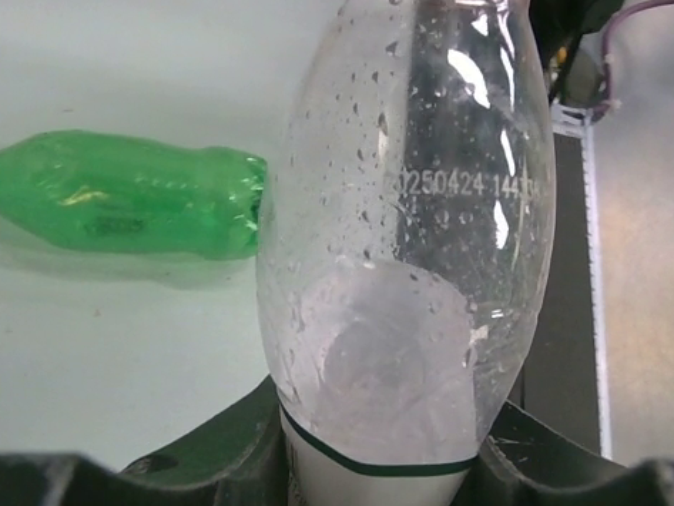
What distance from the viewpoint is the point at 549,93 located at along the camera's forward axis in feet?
1.432

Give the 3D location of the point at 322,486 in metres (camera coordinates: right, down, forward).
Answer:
(-0.002, 0.036, 0.085)

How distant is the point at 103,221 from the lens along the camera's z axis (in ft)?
0.941

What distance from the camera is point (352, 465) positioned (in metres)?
0.079

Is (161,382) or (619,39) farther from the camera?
(619,39)

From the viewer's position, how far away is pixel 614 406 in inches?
14.13

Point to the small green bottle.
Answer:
(121, 200)

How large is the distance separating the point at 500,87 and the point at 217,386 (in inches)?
10.24

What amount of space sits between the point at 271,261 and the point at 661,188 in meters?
0.463

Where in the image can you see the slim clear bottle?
[406,228]

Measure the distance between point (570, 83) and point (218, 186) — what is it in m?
0.320

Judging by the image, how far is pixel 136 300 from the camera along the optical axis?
12.26 inches

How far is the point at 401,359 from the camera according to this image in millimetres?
76

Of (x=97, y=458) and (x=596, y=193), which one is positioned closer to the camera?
(x=97, y=458)

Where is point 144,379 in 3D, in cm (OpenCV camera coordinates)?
(-10.1, 6.7, 29.7)

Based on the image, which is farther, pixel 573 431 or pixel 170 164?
pixel 573 431

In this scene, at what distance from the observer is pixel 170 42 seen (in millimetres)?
379

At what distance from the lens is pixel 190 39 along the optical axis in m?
0.383

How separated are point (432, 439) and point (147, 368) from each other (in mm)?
251
